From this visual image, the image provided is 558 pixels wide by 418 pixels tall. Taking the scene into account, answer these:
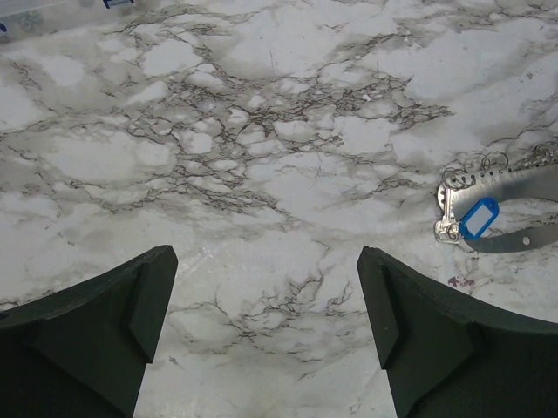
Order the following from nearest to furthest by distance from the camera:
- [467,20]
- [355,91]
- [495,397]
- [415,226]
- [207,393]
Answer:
1. [495,397]
2. [207,393]
3. [415,226]
4. [355,91]
5. [467,20]

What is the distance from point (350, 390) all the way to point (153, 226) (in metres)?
0.220

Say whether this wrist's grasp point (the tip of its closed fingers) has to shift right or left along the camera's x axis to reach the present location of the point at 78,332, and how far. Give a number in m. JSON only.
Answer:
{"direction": "left", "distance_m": 0.042}

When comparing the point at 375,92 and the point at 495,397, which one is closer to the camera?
the point at 495,397

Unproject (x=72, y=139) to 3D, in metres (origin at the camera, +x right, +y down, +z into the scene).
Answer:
(-0.195, -0.069, 0.316)

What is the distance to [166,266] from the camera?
142 mm

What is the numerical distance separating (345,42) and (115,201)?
0.921ft

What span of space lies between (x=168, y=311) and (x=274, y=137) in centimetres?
18.4

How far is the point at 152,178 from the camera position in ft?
1.025

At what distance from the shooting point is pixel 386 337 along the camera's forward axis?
11.9 cm

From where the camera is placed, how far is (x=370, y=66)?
1.161ft

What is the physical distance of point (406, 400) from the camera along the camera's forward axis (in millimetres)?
101

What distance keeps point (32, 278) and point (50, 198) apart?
0.229 feet

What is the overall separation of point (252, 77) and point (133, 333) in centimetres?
29.2

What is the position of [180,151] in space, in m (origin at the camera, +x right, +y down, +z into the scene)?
(-0.095, -0.058, 0.320)

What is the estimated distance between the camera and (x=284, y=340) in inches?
11.41

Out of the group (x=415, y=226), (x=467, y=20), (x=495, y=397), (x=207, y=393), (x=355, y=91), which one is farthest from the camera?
(x=467, y=20)

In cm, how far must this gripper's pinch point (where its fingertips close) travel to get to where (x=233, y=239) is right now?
16.1

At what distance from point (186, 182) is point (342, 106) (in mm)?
170

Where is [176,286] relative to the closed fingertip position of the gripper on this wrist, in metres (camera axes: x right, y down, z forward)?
(-0.084, 0.044, 0.144)

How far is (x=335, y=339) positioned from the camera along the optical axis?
292mm

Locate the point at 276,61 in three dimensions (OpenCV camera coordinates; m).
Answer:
(-0.005, -0.155, 0.348)

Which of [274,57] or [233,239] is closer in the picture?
[233,239]

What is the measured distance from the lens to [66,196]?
304 mm

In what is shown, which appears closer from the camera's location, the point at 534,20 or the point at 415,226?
the point at 415,226

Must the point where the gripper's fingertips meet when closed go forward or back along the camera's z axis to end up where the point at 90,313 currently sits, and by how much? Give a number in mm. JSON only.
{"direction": "back", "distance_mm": 64}

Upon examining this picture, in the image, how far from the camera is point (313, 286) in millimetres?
301
